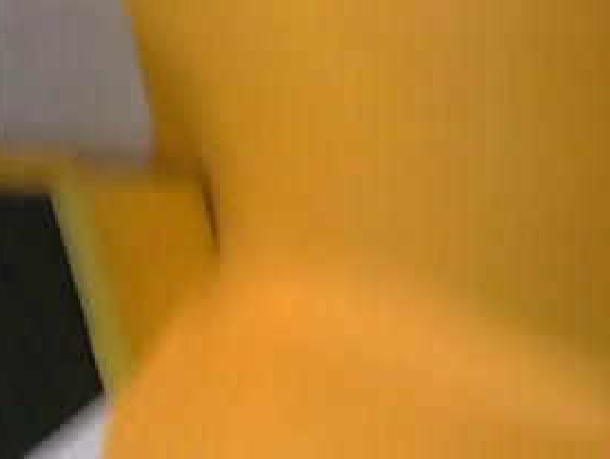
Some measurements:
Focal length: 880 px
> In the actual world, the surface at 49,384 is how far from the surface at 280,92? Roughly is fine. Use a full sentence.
Measured point to point, the surface at 49,384 and the surface at 280,92 are 64 mm apart.
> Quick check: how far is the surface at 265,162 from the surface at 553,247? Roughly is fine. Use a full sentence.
Taking depth into account, the surface at 265,162 and the surface at 553,247 are 51 mm apart.
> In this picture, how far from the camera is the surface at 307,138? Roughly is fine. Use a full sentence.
The distance between the lens and the surface at 307,138 is 153 mm.
